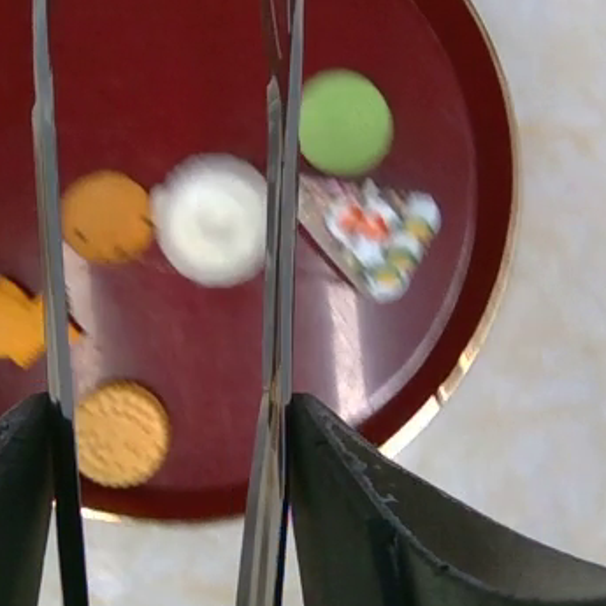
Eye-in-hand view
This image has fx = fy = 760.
Input: Given a maximum jaw aperture of 8.5 centimeters, is the small white sweet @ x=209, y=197 narrow enough to be grasped between the jaws?
Output: Yes
Input: To reach the green ball, does the small white sweet need to go left or right, judging by the image?
Output: Right
Input: Given that the green ball won't move, must the red tray @ x=157, y=39 go left or right to reach it?
Output: Right
Input: For the red tray @ x=157, y=39 to reach the small white sweet, which vertical direction in the image does it need to move?
Output: Down
Input: In the picture, does the path from the small white sweet to the green ball go down or up?
Output: Up
